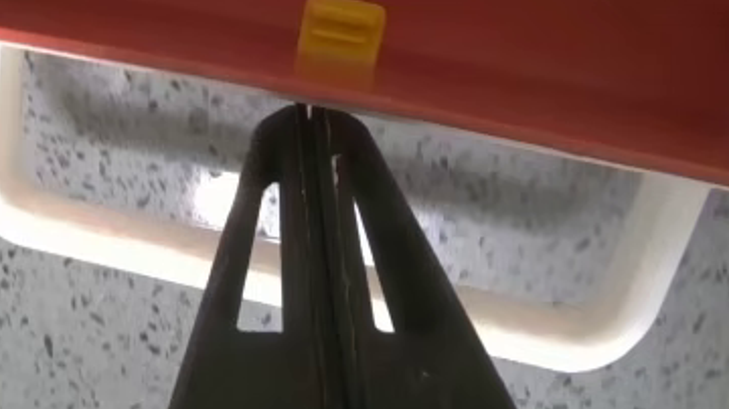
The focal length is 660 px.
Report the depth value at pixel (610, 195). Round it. 0.18 m
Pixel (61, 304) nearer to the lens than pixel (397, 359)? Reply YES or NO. NO
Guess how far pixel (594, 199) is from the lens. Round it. 0.18 m
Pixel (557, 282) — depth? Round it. 0.19 m
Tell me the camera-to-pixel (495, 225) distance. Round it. 0.18 m
